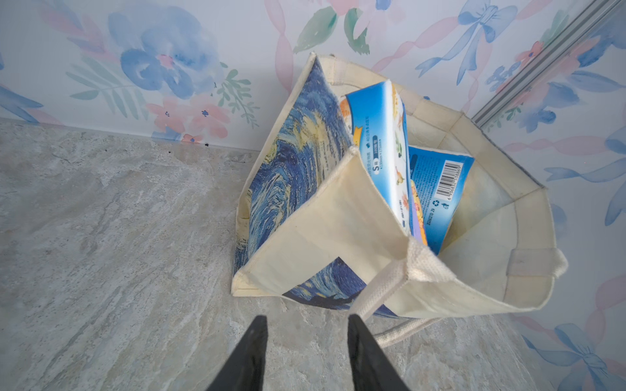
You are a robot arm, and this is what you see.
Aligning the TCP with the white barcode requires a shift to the right.
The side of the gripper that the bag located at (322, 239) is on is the right.
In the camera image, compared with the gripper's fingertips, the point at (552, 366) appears lower.
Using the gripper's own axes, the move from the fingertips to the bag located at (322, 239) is 1.2 cm to the right, 2.4 cm down and 8.8 cm forward.
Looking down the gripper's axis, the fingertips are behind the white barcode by 20.2 cm.
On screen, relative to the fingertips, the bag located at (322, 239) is higher.
